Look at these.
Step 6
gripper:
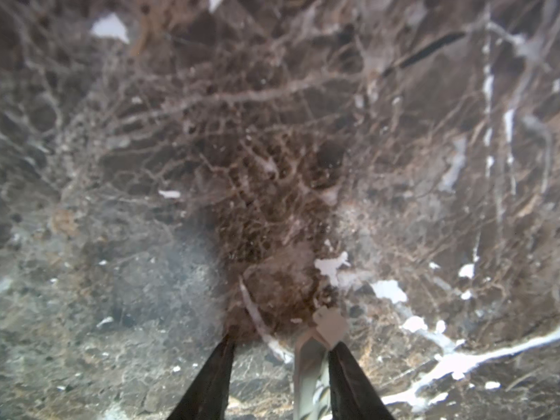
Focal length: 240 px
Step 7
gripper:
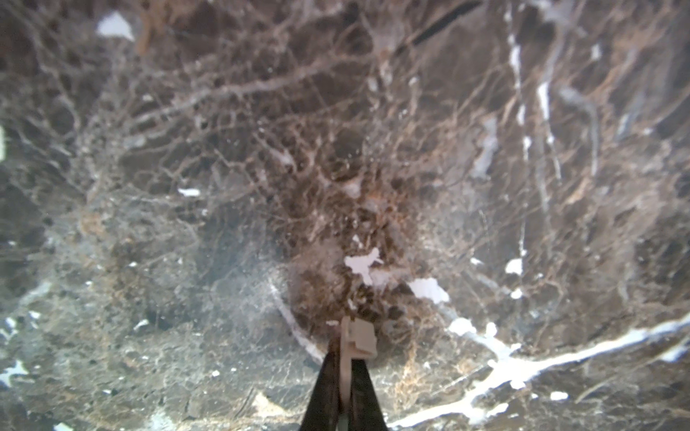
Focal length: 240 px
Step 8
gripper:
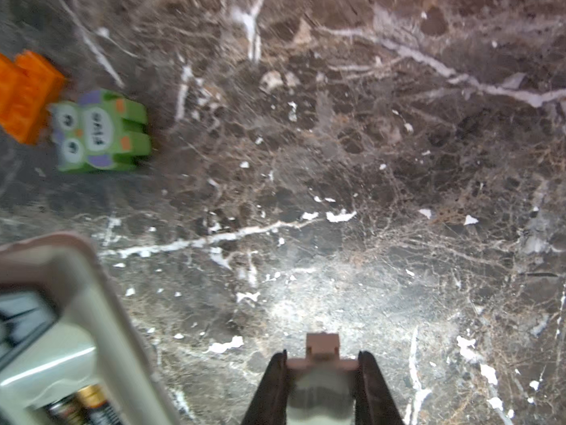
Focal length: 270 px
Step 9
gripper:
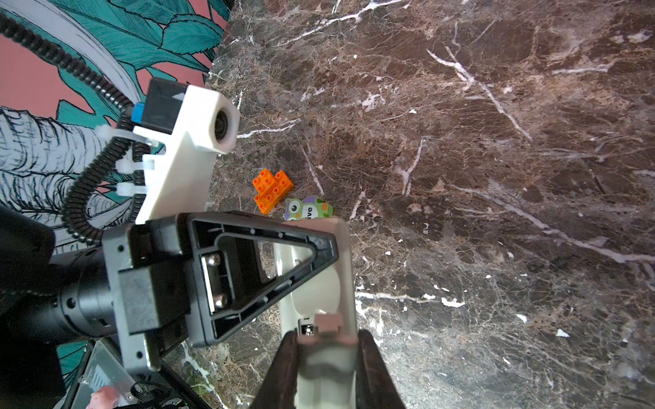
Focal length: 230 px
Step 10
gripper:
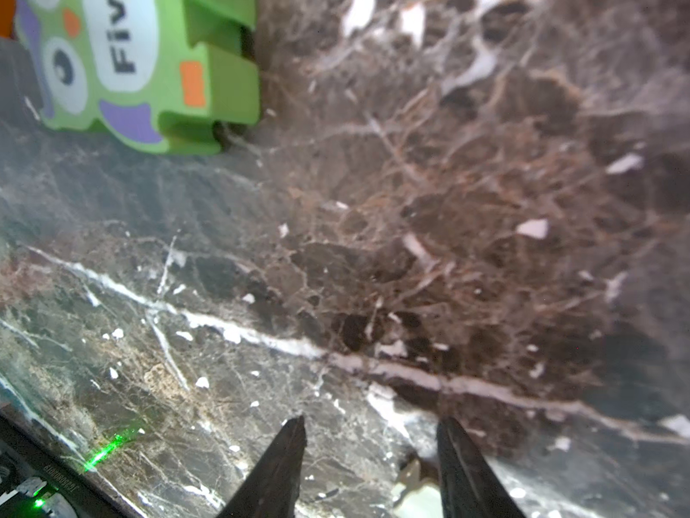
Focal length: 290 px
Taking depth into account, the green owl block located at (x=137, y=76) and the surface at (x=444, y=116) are 8 cm apart.
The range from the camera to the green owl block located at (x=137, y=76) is 8 cm.
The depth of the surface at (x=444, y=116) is 7 cm.
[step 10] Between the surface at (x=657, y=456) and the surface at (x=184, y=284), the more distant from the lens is the surface at (x=184, y=284).
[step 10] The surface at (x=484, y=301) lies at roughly 8 cm from the camera.
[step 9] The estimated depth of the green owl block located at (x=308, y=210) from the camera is 31 cm.
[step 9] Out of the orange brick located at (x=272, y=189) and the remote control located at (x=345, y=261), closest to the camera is the remote control.
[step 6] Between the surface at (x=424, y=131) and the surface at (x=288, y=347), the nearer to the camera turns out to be the surface at (x=424, y=131).
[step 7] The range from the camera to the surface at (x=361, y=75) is 6 cm.
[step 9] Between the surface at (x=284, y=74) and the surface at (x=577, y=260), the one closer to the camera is the surface at (x=577, y=260).
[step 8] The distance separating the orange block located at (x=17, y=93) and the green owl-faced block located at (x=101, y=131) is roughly 9 cm.
